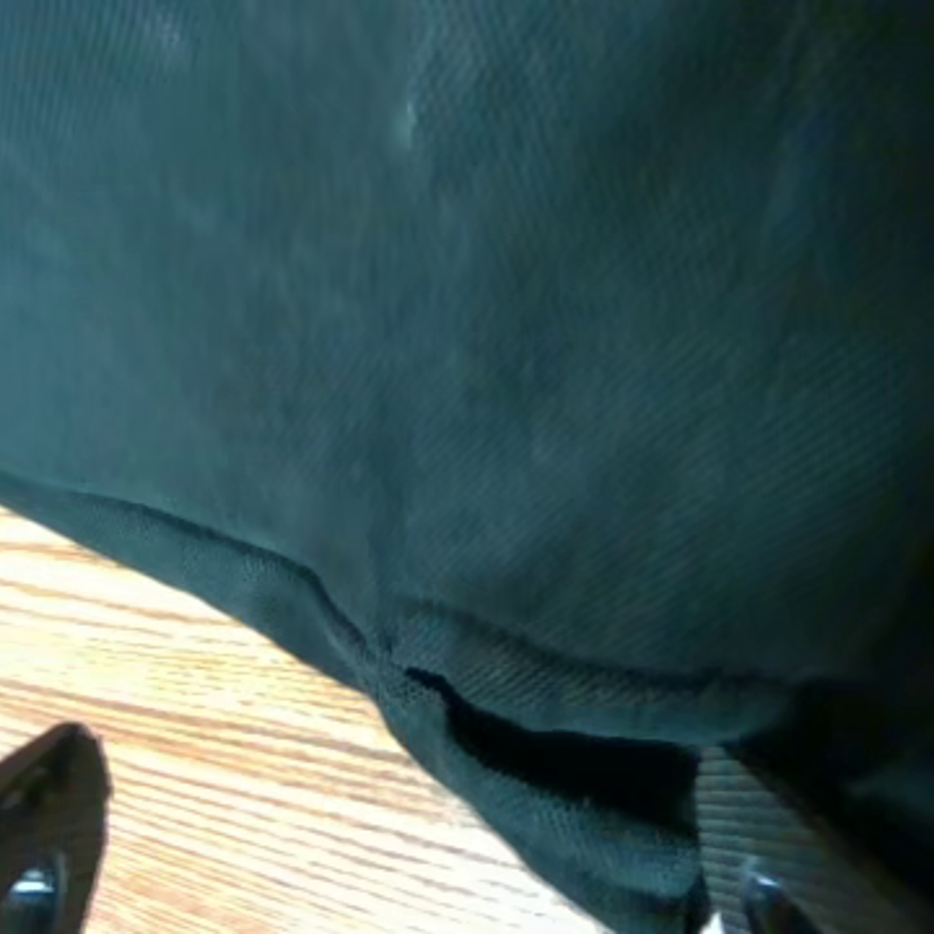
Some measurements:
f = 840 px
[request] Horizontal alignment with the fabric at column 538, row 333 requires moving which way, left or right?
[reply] Right.
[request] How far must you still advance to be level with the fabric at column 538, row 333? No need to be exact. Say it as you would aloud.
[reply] Six millimetres.
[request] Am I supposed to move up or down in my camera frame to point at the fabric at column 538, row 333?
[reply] Up.
